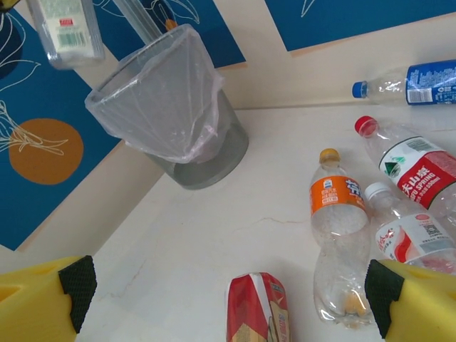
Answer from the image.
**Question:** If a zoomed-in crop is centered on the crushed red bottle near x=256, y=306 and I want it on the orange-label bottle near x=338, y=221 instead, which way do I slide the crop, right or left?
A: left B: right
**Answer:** B

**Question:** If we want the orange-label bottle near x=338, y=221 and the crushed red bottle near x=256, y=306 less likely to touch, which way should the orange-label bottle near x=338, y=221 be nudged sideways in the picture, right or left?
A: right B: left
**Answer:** A

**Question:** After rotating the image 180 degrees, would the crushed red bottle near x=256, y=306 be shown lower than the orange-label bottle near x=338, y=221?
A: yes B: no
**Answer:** B

